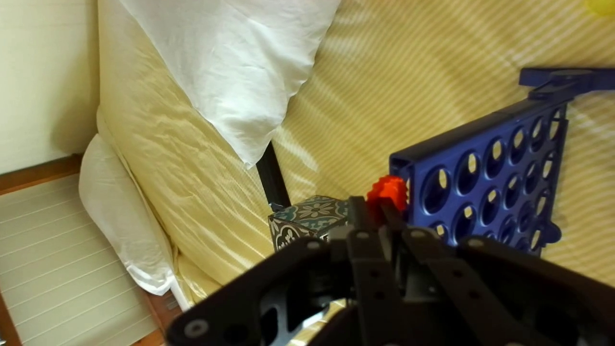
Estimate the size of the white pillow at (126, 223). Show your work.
Physical size ≈ 64.5 cm
Endpoints: (84, 154), (167, 290)
Size in the image = √((167 − 84)² + (290 − 154)²) = 159 px
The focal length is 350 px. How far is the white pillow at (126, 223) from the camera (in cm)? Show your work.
Depth = focal length × physical size / size in the image = 350 × 64.5 / 159 = 142.0 cm
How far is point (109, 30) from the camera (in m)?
1.097
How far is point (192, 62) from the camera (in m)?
0.450
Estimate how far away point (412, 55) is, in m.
0.398
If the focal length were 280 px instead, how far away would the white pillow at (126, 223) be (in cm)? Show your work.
Depth = focal length × physical size / size in the image = 280 × 64.5 / 159 = 113.6 cm
